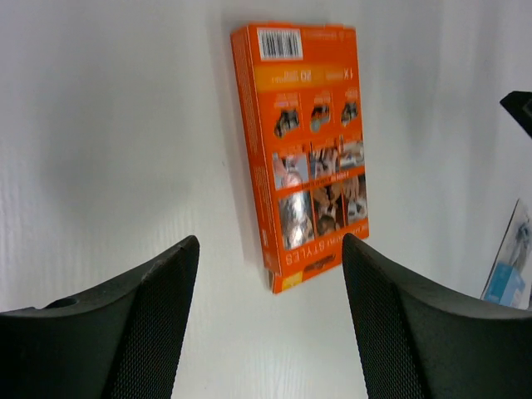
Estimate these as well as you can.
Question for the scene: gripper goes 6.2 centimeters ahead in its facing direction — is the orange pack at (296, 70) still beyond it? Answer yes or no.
Yes
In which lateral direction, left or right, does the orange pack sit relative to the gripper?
right
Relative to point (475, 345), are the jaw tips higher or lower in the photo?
Higher
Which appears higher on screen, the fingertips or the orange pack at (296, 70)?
The orange pack at (296, 70)
